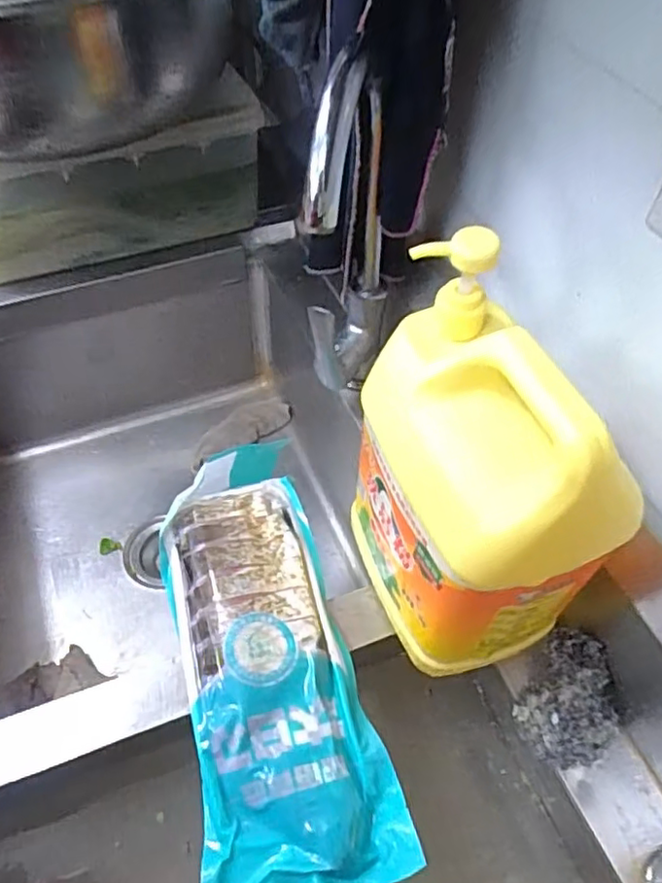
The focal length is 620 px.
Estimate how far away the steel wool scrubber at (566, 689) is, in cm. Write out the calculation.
Endpoints: (566, 626), (566, 770)
Physical span ≈ 11.7 cm
Apparent span = 770 − 626 = 144 px
Distance from the camera = focal length × physical span / apparent span = 620 × 11.7 / 144 = 50.4 cm
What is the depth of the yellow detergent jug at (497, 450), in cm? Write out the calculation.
Endpoints: (411, 248), (593, 576)
Physical span ≈ 27.3 cm
Apparent span = √((593 − 411)² + (576 − 248)²) = 375 px
Distance from the camera = focal length × physical span / apparent span = 620 × 27.3 / 375 = 45.1 cm
